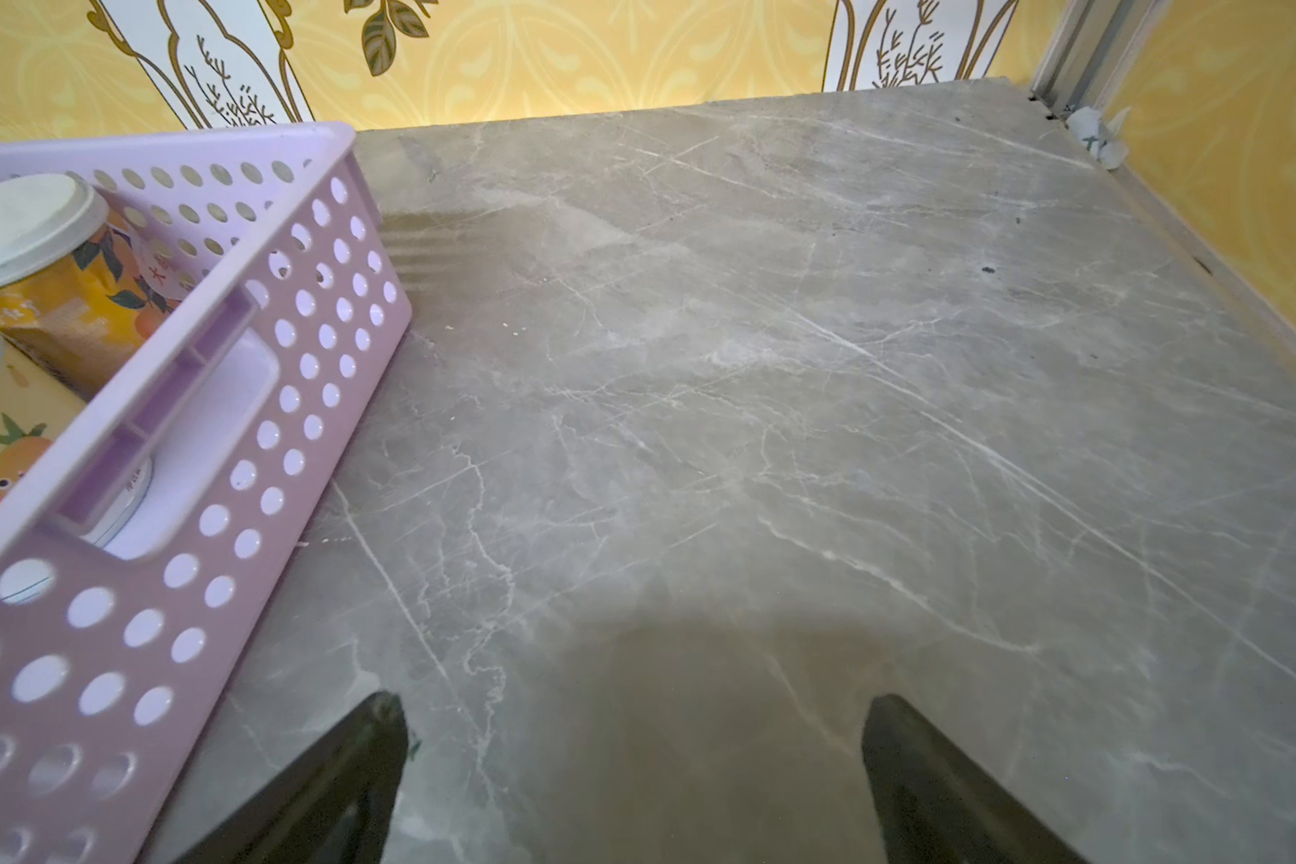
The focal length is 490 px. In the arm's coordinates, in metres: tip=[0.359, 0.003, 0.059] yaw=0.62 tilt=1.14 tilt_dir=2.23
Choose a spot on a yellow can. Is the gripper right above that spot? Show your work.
Yellow can: pixel (68, 286)
Going straight down, the gripper lands at: (639, 762)
Error right in the picture ≈ -0.225 m
Error up in the picture ≈ 0.143 m
Picture right, in the arm's axes = (cos(yaw), sin(yaw)) = (cos(0.62), sin(0.62)) = (0.814, 0.581)
Picture up, in the arm's axes = (-sin(yaw), cos(yaw)) = (-0.581, 0.814)
Move = error right · picture right + error up · picture up = -0.225 · (0.814, 0.581) + 0.143 · (-0.581, 0.814) = (-0.266, -0.014) m
Target = tip + move = (0.359, 0.003) + (-0.266, -0.014) = (0.093, -0.011) m
Distance to move = √((-0.266)² + (-0.014)²) = 0.266 m
Lined up (within 0.02 m)? 0.266 ≥ 0.02, so no
